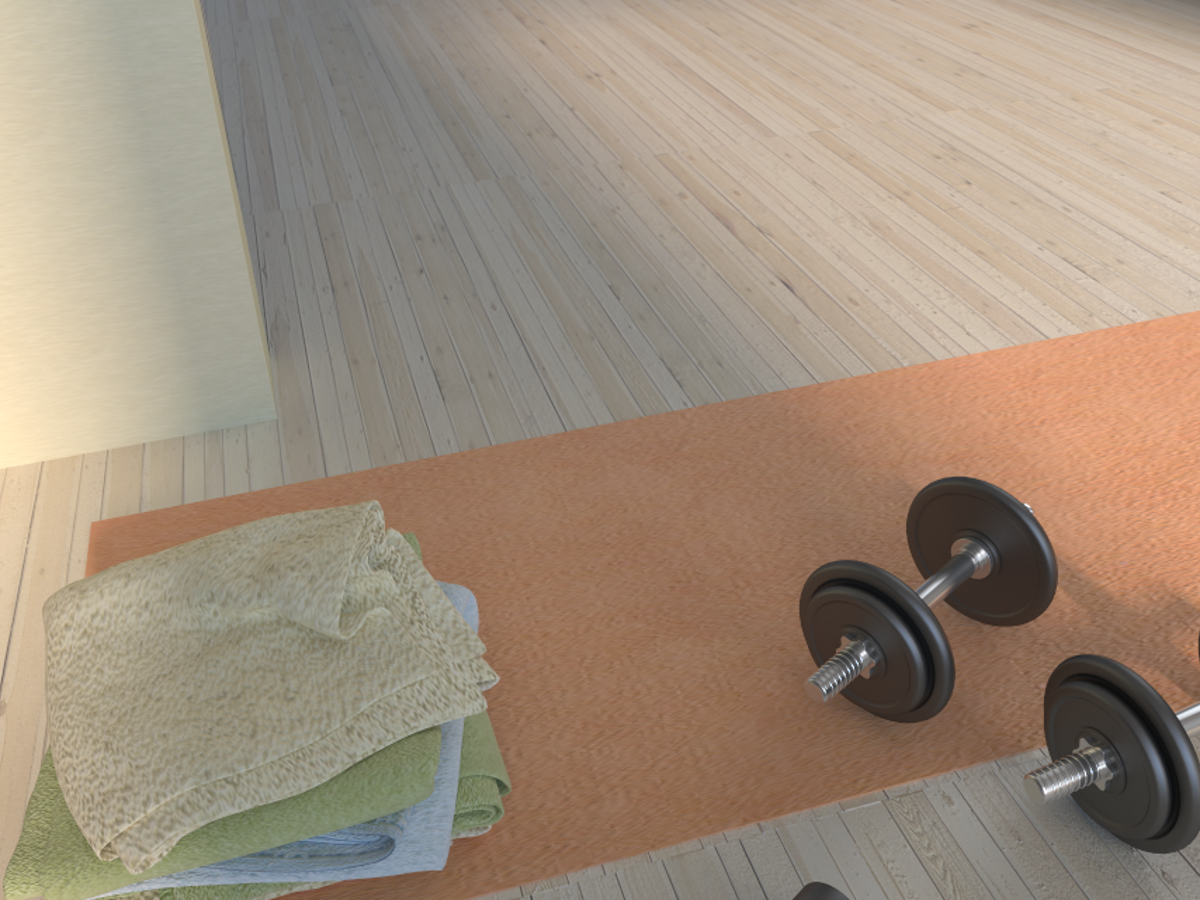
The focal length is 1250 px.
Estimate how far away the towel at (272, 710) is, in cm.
117.4
